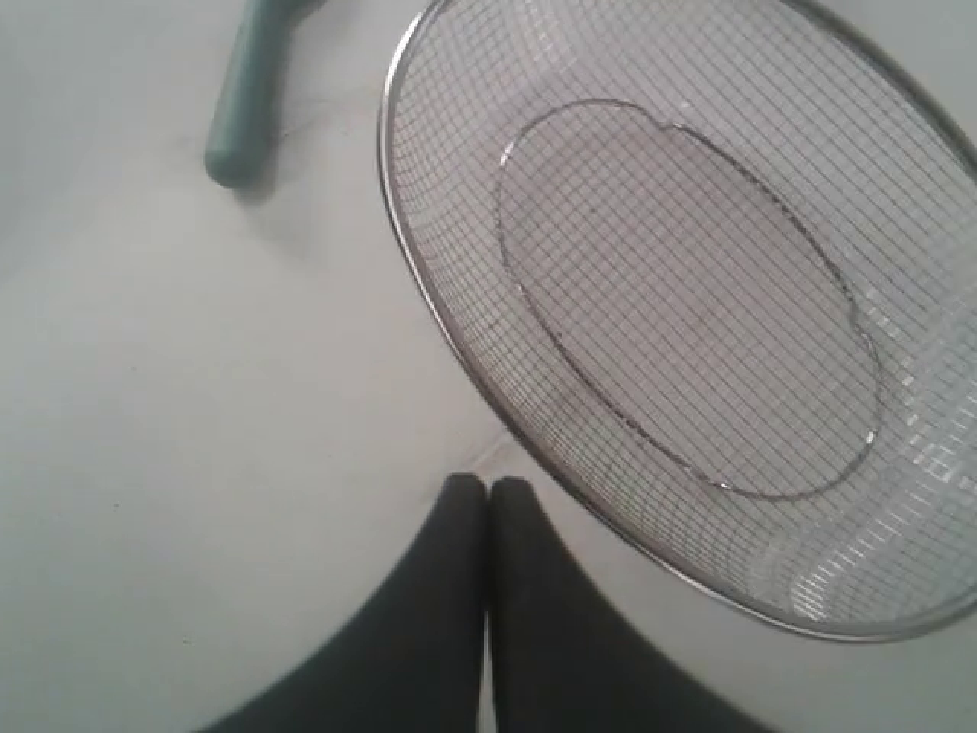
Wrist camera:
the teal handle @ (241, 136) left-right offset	10.6 cm to the left
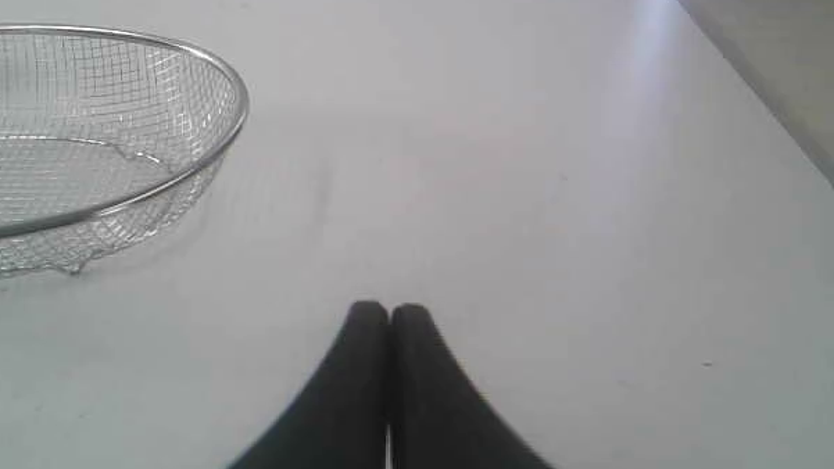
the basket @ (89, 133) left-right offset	19.6 cm to the left
